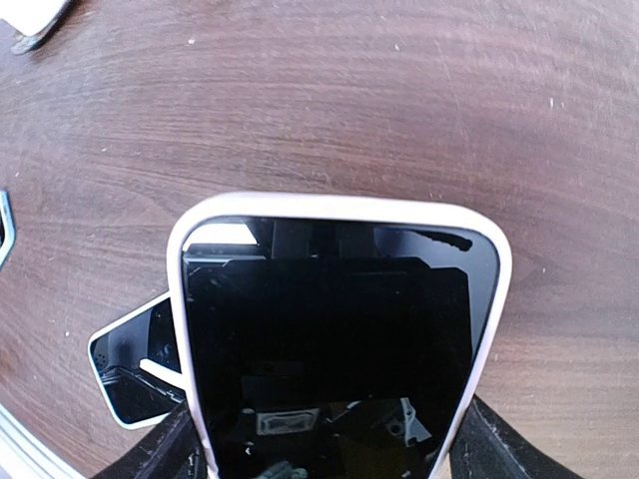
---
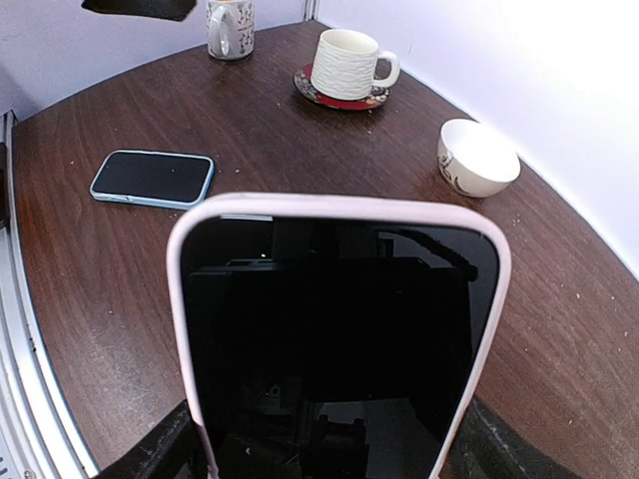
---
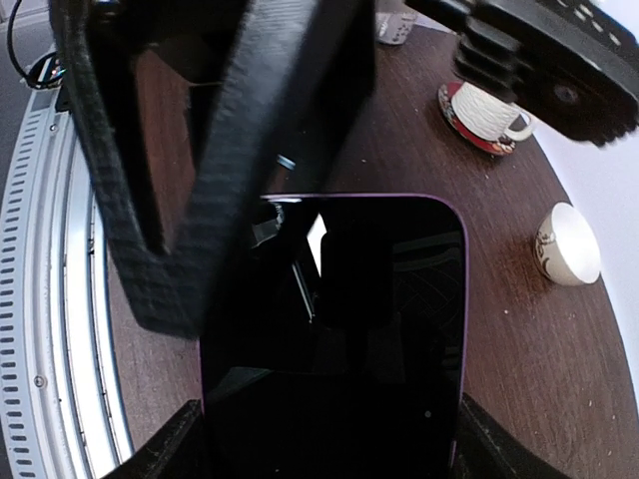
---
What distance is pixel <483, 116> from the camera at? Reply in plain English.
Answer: Depth: 17.3 inches.
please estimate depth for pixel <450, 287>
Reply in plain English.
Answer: 3.3 inches or so.
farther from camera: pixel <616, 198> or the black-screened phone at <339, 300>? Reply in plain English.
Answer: Pixel <616, 198> is the more distant one.
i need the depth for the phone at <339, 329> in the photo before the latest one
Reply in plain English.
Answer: I'd estimate 2.8 inches.
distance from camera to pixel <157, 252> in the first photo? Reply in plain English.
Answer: 8.4 inches from the camera.
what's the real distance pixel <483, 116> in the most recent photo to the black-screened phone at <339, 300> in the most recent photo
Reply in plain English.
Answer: That's roughly 18.3 inches.
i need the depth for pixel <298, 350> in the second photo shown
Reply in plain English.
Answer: The camera is 2.8 inches from pixel <298, 350> in the second photo shown.
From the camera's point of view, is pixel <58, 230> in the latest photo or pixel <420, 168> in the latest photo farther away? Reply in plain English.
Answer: My answer is pixel <420, 168> in the latest photo.
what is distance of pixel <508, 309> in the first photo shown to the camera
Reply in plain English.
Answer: Roughly 6.7 inches from the viewpoint.
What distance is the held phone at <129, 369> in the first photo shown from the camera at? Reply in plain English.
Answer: The camera is 7.8 inches from the held phone at <129, 369> in the first photo shown.
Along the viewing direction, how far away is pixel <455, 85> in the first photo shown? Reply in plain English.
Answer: I'd say 7.3 inches.
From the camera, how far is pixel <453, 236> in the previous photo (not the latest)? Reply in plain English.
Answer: Roughly 2.6 inches from the viewpoint.
